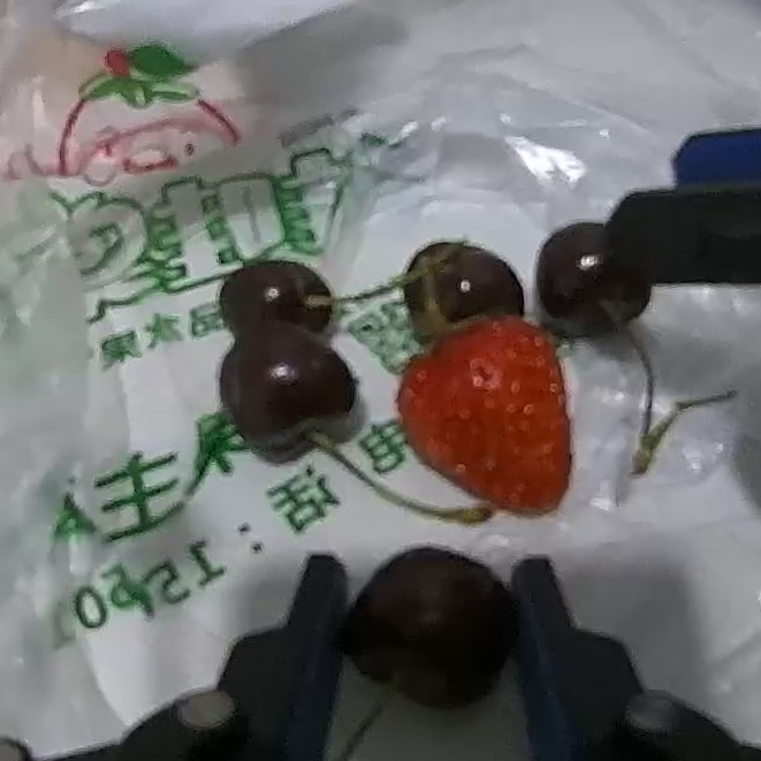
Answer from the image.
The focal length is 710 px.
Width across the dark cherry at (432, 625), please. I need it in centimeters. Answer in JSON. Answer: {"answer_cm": 2.7}
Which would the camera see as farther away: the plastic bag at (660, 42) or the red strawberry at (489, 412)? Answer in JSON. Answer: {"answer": "plastic bag"}
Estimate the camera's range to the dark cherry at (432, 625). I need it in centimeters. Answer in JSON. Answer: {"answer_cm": 10.7}
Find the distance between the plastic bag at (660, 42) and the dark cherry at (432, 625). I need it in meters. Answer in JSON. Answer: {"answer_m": 0.162}
